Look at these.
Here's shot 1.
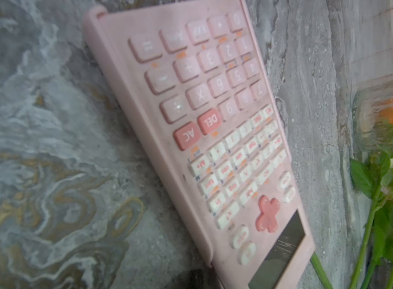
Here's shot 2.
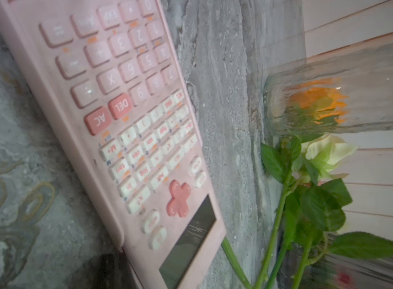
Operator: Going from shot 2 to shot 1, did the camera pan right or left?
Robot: Left.
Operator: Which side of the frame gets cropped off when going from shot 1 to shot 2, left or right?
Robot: Left.
